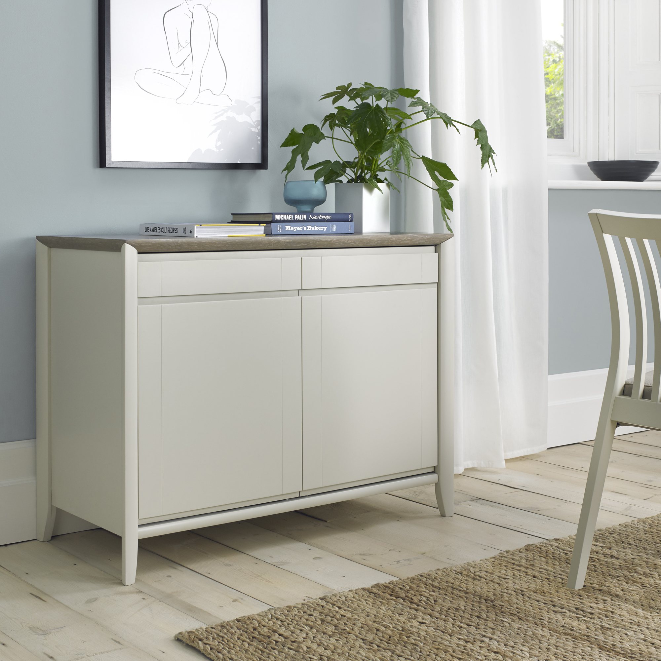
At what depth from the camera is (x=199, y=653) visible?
1.58m

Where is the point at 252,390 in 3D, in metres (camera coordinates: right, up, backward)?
(-0.18, -0.14, -2.04)

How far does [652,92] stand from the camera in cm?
351

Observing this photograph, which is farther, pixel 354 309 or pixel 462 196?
pixel 462 196

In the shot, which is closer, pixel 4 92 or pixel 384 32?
pixel 4 92

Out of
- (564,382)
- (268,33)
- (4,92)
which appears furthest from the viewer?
(564,382)

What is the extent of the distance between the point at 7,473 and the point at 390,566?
3.21 feet

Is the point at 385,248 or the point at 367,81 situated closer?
the point at 385,248

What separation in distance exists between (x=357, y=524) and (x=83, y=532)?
72 centimetres

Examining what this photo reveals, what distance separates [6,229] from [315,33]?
1.09 metres

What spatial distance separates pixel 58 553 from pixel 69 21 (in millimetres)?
1313

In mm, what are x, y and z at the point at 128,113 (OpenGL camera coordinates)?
(-525, 564, -2270)

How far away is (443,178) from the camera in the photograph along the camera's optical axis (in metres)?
2.62

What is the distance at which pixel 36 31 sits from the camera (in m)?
2.14

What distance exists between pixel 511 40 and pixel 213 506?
1829 mm

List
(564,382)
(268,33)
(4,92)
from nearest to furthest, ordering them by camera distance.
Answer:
(4,92) → (268,33) → (564,382)

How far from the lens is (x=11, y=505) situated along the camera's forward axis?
7.15 feet

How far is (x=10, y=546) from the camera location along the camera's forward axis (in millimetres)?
2166

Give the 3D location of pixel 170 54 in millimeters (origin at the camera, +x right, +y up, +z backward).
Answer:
(-427, 735, -2322)

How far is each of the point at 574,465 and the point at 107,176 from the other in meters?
1.79

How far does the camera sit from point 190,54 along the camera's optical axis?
2.36m

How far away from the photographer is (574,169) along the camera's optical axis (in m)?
3.45

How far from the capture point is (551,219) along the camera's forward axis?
322 centimetres
